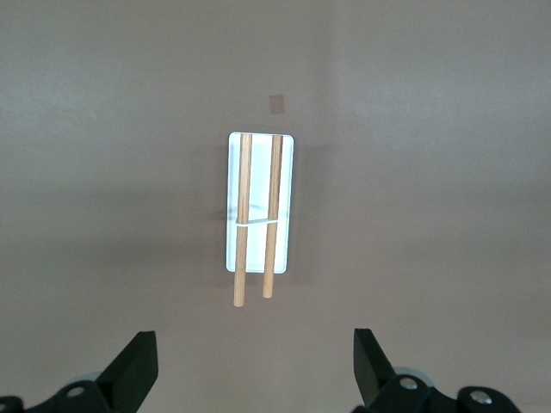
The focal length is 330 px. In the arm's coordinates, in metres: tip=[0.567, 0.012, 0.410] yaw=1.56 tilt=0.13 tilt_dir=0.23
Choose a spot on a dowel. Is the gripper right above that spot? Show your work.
Dowel: at (245, 138)
Where the gripper would land: (264, 196)
Offset right in the picture ~ -0.020 m
Offset up in the picture ~ 0.096 m
Picture right, in the arm's axes = (cos(yaw), sin(yaw)) = (cos(1.56), sin(1.56)) = (0.011, 1.000)
Picture up, in the arm's axes = (-sin(yaw), cos(yaw)) = (-1.000, 0.011)
Move = offset right * picture right + offset up * picture up = -0.020 * (0.011, 1.000) + 0.096 * (-1.000, 0.011) = (-0.096, -0.019) m
Goal = tip + move = (0.567, 0.012) + (-0.096, -0.019) = (0.471, -0.007) m
Distance to move = sqrt((-0.096)**2 + (-0.019)**2) = 0.098 m
Lined up (within 0.02 m)? 0.098 >= 0.02, so no
